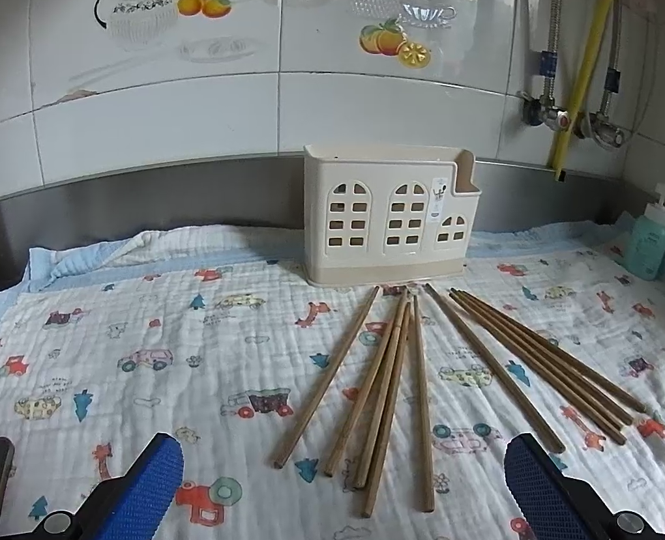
> Under 9 inches from the camera, the spot at pixel (220, 185)?
[a] No
[b] Yes
[a]
> Under 8 inches from the camera, the spot at pixel (388, 286)?
[a] No
[b] Yes
[a]
> Under 4.3 inches from the camera, the spot at pixel (199, 482)?
[a] Yes
[b] No
[b]
